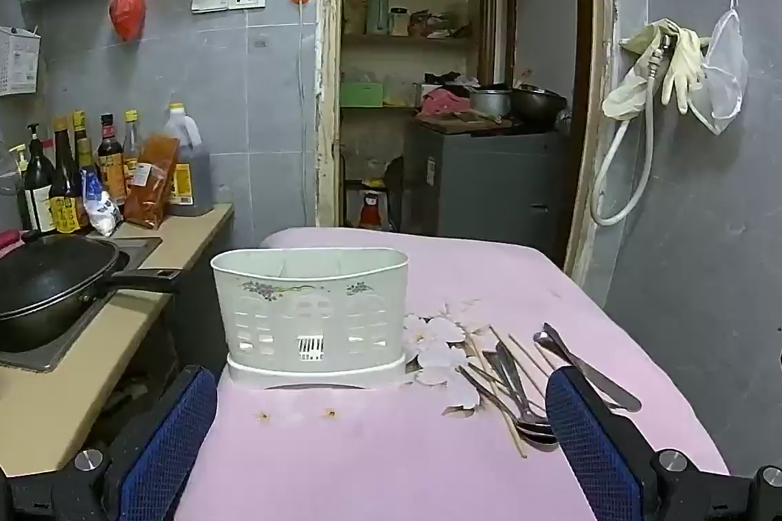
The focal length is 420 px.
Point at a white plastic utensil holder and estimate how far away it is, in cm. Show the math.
Pixel: (310, 315)
Edge pixels: (222, 319), (405, 308)
Apparent size = sqrt((405 - 222)^2 + (319 - 308)^2) = 183 px
Physical size ≈ 17.7 cm
Depth = focal length * physical size / apparent size = 420 * 17.7 / 183 = 40.6 cm
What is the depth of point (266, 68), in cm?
85.6
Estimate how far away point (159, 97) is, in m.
0.845
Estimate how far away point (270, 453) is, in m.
0.322
